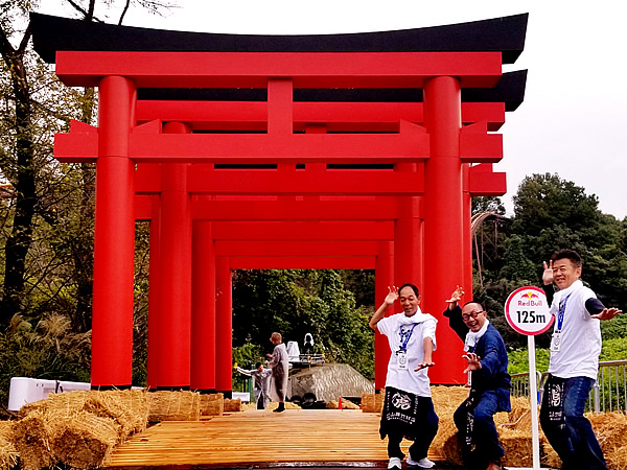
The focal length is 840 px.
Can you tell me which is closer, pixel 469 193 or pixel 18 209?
pixel 469 193

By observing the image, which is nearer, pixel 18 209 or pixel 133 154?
pixel 133 154

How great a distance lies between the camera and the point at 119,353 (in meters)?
9.68

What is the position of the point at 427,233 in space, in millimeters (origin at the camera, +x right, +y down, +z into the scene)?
(1360, -19, 9930)

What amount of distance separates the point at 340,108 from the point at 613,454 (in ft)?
24.2

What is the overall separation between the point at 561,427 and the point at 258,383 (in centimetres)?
1112

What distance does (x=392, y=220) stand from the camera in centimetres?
1491

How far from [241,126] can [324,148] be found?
10.1 ft

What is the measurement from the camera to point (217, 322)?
719 inches

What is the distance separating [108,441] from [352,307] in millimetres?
27371

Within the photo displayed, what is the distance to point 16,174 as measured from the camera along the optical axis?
16406 millimetres

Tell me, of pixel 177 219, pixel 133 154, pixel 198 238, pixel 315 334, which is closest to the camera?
pixel 133 154

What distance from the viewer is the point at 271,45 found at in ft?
33.3

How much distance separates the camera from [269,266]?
62.7 feet

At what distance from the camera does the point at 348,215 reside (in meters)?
13.8

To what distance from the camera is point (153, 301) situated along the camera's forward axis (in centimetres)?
1299

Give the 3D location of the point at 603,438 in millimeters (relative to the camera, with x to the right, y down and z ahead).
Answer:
(2176, 1525, 6270)

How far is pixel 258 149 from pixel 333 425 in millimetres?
3569

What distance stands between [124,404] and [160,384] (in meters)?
2.90

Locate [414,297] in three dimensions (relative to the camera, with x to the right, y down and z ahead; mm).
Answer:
(836, 515, 6922)

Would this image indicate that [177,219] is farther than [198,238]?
No

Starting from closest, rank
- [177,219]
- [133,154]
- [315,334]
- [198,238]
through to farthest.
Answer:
[133,154], [177,219], [198,238], [315,334]

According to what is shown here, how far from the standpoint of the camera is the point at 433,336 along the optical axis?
22.1ft
